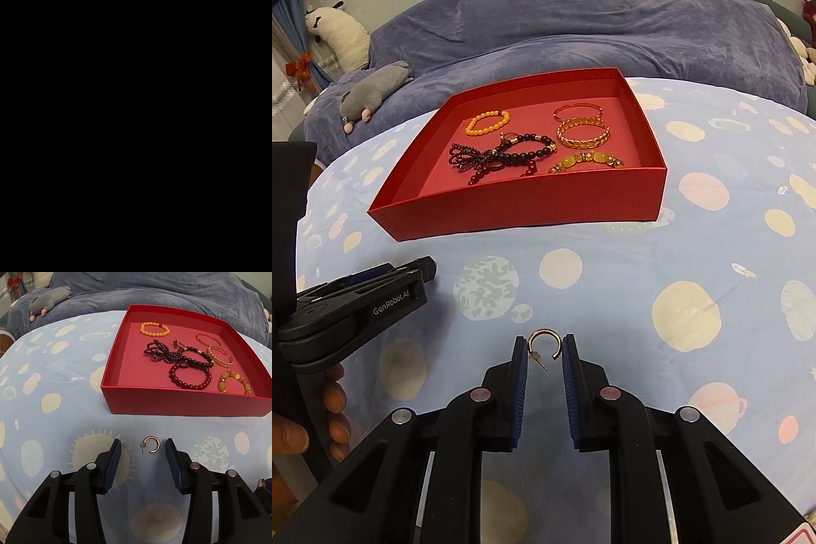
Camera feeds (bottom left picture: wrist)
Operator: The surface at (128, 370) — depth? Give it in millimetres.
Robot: Roughly 173 millimetres
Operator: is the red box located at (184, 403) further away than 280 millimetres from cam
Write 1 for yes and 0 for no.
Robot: 0
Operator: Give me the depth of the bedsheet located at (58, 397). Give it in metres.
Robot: Roughly 0.154 metres
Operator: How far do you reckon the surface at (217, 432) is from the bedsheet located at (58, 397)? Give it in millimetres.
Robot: Roughly 208 millimetres
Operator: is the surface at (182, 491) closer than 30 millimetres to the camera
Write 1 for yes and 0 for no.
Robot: 0
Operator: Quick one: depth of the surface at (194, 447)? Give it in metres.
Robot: Roughly 0.121 metres
